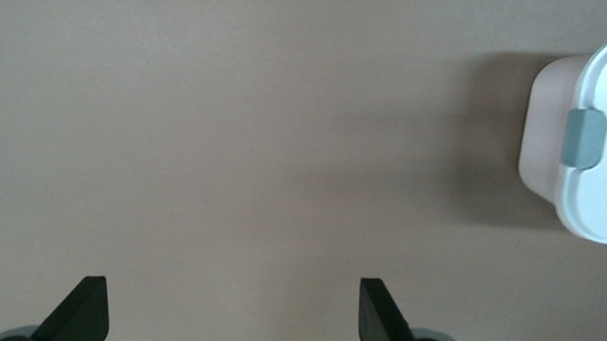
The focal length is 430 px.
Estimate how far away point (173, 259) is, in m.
0.684
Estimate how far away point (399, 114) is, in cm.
63.0
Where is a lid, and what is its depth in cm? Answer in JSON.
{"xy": [584, 178], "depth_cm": 47.8}
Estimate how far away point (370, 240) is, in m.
0.667
